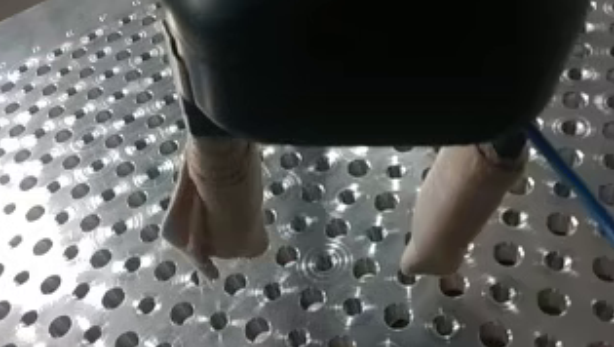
Prompt: How much distance separates the camera from the surface at [349, 320]? In millimetres, please. Just the number.
Response: 181

Prompt: How far from the camera would you say the surface at [158, 94] is? In millimetres, please. Just the number.
Response: 278

Prompt: I'm trying to figure out how much farther back the surface at [82, 117] is than the surface at [554, 195]. Any idea? In millimetres, please. Just the number.
Response: 85

Prompt: Is the surface at [141, 131] in excess of 600 millimetres from the lens? Yes or no?
Response: no

Prompt: Given 500 millimetres, is the surface at [125, 250] nearer the camera than that? Yes or no?
Response: yes

Prompt: Measure how far the surface at [158, 94] and the surface at [554, 195] are from each other. In millimetres, please. Just the number.
Response: 177

Prompt: Work out how far the surface at [125, 250] is from the surface at [349, 320]. In millimetres, please. Just the number.
Response: 91

